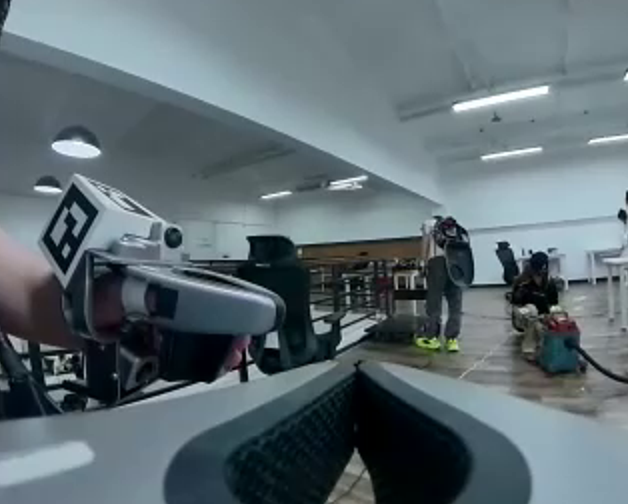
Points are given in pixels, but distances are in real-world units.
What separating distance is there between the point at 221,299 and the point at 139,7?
7.965 ft

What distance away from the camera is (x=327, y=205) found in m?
6.533

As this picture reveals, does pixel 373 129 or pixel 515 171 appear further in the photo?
pixel 515 171

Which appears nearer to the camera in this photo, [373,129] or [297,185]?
[373,129]

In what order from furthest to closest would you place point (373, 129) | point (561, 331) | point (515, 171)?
point (515, 171) > point (373, 129) > point (561, 331)

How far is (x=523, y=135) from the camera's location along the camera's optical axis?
16.163ft

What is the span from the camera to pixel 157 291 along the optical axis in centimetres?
17.9

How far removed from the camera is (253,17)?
7.536ft

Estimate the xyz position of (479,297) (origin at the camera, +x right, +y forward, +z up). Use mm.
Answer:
(3235, 5483, -959)

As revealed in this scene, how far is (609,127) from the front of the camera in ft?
12.745

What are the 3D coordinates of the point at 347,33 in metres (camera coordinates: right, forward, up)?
(0.345, 3.186, 2.709)

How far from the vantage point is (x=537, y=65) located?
3.173 m

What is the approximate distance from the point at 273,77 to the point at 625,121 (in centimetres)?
644.1

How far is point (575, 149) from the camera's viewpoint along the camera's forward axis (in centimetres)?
473.4

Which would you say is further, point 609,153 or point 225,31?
point 609,153

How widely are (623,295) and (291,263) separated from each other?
3520mm

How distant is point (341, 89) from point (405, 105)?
192.7 centimetres

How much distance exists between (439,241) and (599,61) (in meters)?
3.843

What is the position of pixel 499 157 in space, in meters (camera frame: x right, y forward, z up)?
(3.871, 5.445, 1.960)

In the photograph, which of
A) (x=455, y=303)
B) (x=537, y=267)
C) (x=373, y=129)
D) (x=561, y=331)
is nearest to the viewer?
(x=561, y=331)

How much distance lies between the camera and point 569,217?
16.205 ft

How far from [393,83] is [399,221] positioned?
2.768 metres

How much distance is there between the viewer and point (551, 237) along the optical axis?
5.171 metres
